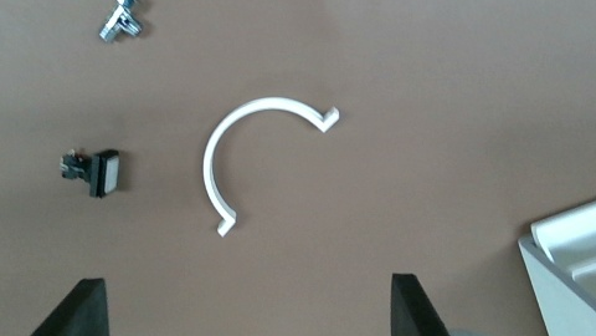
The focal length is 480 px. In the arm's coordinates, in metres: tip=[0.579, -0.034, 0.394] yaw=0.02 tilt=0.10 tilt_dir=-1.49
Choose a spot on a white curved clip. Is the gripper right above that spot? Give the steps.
White curved clip: pixel (273, 103)
Going straight down, the gripper lands at: (270, 94)
Offset right in the picture ≈ 0.004 m
Offset up in the picture ≈ -0.009 m
Picture right, in the arm's axes = (cos(yaw), sin(yaw)) = (cos(0.02), sin(0.02)) = (1.000, 0.020)
Picture up, in the arm's axes = (-sin(yaw), cos(yaw)) = (-0.020, 1.000)
Move = offset right · picture right + offset up · picture up = 0.004 · (1.000, 0.020) + (-0.009) · (-0.020, 1.000) = (0.004, -0.009) m
New position = tip + move = (0.579, -0.034) + (0.004, -0.009) = (0.583, -0.043) m
Distance to move = √(0.004² + (-0.009)²) = 0.010 m
Lined up (within 0.02 m)? 0.010 < 0.02, so yes
